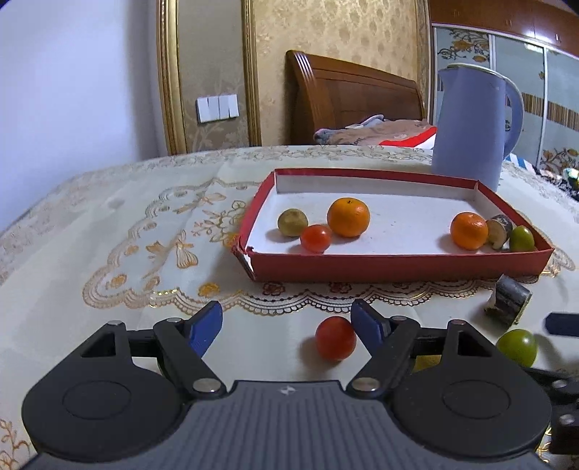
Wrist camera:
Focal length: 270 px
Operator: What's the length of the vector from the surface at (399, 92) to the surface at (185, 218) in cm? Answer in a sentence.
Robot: The distance is about 213.0 cm.
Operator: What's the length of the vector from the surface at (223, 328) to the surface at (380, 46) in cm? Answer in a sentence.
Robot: The distance is about 220.7 cm.
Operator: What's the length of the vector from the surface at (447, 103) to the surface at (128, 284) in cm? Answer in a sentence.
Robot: The distance is about 54.5 cm.
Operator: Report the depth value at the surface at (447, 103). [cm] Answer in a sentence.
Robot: It's 38.0 cm away.
